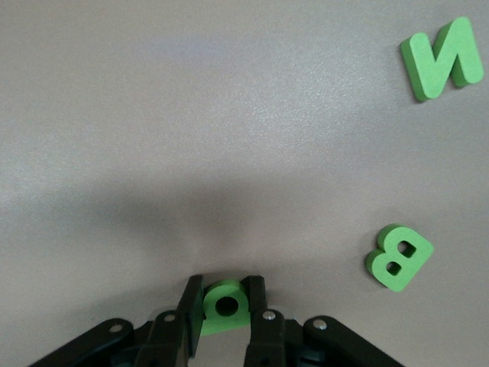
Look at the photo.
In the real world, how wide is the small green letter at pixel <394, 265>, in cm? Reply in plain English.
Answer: Edge to edge, the small green letter at pixel <394, 265> spans 2.5cm.
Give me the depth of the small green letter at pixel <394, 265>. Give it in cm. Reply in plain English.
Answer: Measured from the camera, the small green letter at pixel <394, 265> is 15.4cm away.
